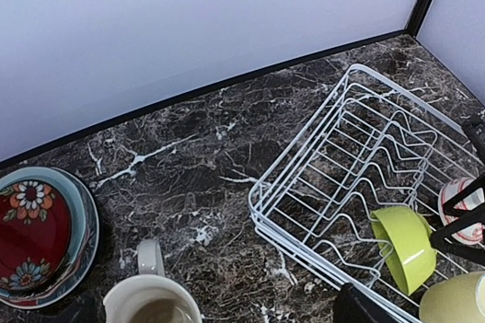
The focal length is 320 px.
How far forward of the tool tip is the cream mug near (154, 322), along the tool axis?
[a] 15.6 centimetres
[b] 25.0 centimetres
a
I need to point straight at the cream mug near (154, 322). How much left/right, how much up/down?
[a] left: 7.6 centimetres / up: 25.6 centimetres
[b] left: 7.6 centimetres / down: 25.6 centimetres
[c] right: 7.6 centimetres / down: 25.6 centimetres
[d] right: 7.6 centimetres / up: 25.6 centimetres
b
